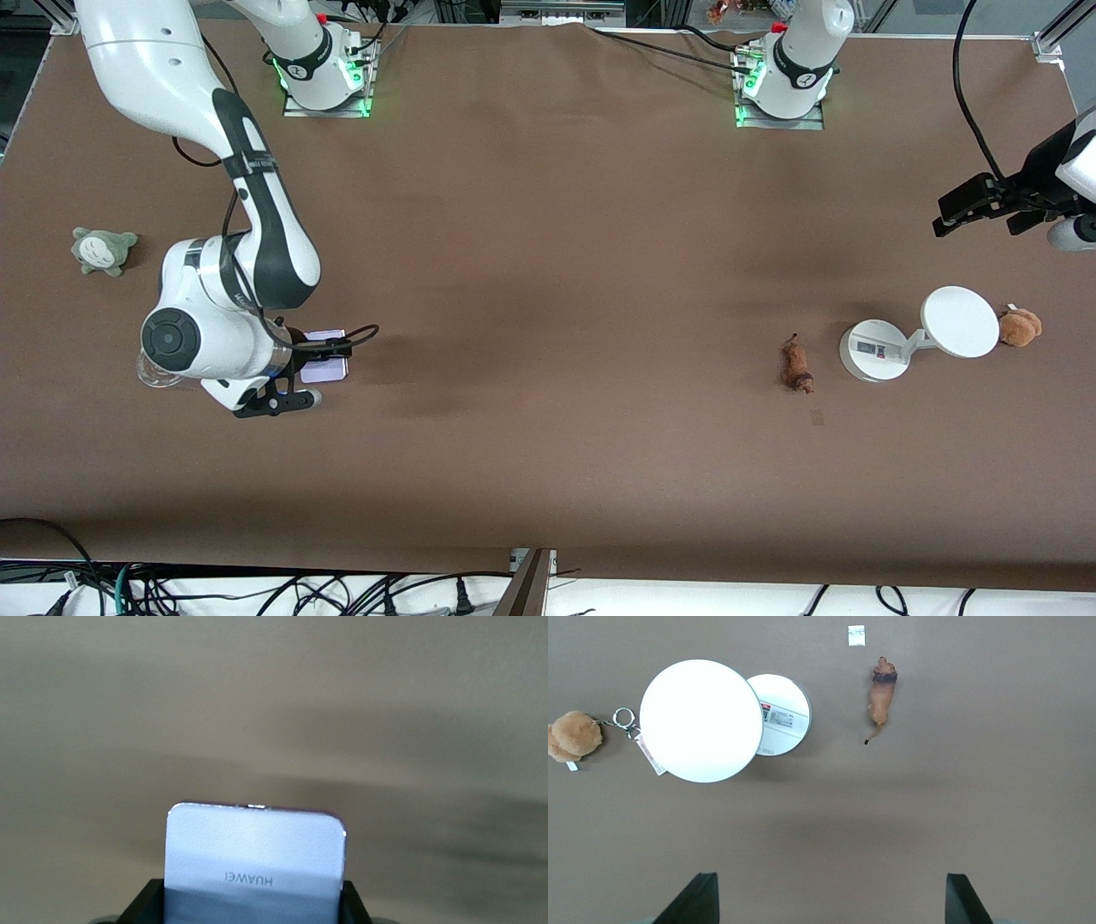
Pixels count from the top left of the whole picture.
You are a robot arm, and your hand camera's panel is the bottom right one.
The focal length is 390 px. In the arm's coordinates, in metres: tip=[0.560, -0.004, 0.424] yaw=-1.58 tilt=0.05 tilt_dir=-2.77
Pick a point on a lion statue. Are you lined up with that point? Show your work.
Lion statue: pixel (881, 699)
Going straight down, the gripper lands at: (845, 739)
Offset right in the picture: about 0.050 m
Offset up in the picture: about 0.062 m
Picture right, in the arm's axes = (cos(yaw), sin(yaw)) = (cos(-1.58), sin(-1.58)) = (-0.009, -1.000)
Picture up, in the arm's axes = (-sin(yaw), cos(yaw)) = (1.000, -0.009)
Move = offset right * picture right + offset up * picture up = 0.050 * (-0.009, -1.000) + 0.062 * (1.000, -0.009) = (0.062, -0.051) m
New position = tip + move = (0.560, -0.004) + (0.062, -0.051) = (0.622, -0.055) m
Distance to move = sqrt(0.062^2 + (-0.051)^2) = 0.080 m
Lined up (within 0.02 m)? 0.080 >= 0.02, so no
